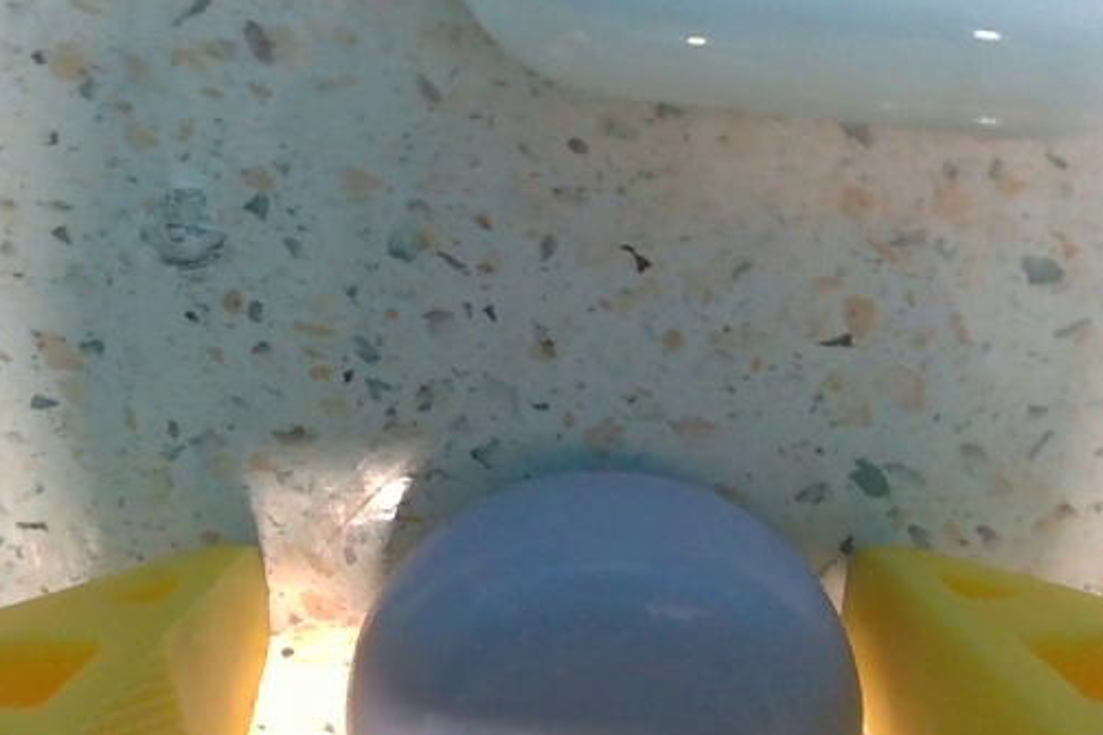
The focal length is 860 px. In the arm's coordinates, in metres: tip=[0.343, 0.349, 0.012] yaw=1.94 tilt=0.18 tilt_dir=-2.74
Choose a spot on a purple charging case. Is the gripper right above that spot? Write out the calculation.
Purple charging case: at (606, 679)
Spot straight below the gripper: (555, 586)
Offset right in the image ≈ 0.004 m
Offset up in the image ≈ 0.005 m, ignoring height (the point only appears below the landing spot because of the viewpoint)
Image right, in the arm's axes = (cos(yaw), sin(yaw)) = (cos(1.94), sin(1.94)) = (-0.361, 0.933)
Image up, in the arm's axes = (-sin(yaw), cos(yaw)) = (-0.933, -0.361)
Move = offset right × image right + offset up × image up = 0.004 × (-0.361, 0.933) + 0.005 × (-0.933, -0.361) = (-0.006, 0.002) m
Target = tip + move = (0.343, 0.349) + (-0.006, 0.002) = (0.337, 0.351) m
Distance to move = √((-0.006)² + 0.002²) = 0.006 m
Lined up (within 0.02 m)? 0.006 < 0.02, so yes
